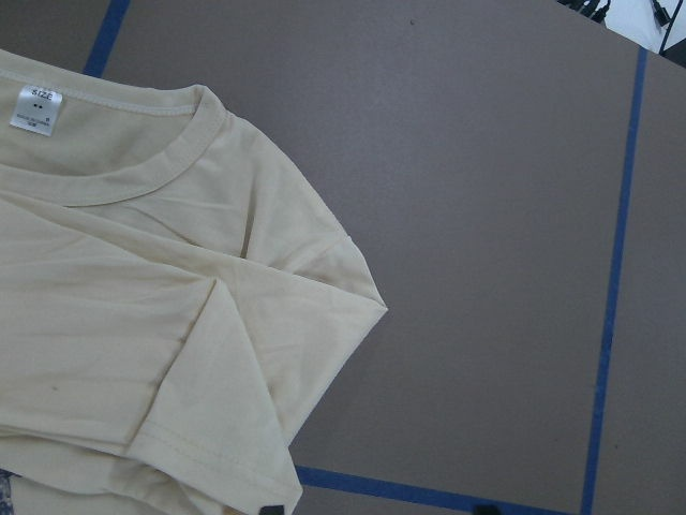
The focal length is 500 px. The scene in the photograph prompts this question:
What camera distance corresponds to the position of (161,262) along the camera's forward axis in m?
0.289

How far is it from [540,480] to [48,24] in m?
0.430

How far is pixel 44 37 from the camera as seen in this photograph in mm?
289

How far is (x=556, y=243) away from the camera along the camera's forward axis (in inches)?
15.04

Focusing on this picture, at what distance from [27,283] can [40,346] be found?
0.034 metres

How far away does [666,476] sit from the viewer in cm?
38.2

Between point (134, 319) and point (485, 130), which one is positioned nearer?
point (134, 319)

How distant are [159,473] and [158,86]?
0.742ft

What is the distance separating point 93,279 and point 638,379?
39.3cm

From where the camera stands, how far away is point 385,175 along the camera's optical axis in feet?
1.131

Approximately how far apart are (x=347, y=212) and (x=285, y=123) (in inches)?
2.80

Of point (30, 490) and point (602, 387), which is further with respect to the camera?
point (602, 387)

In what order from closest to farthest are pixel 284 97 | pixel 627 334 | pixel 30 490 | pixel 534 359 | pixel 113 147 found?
pixel 30 490 → pixel 113 147 → pixel 284 97 → pixel 534 359 → pixel 627 334

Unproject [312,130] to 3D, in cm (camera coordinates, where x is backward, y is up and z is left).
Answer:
(-33.3, 8.7, 2.1)

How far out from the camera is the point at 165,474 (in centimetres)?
27.4

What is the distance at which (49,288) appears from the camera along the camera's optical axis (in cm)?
26.9

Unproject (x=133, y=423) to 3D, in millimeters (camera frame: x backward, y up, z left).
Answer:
(-272, -89, 115)

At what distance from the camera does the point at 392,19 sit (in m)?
0.366

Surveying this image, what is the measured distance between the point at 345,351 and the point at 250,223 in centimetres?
10.0

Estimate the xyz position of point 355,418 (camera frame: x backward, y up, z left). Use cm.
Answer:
(-31.3, -9.9, -0.7)

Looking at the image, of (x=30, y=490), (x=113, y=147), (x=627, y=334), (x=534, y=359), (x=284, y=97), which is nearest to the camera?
(x=30, y=490)

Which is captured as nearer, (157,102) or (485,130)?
(157,102)

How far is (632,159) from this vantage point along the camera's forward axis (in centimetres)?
42.0
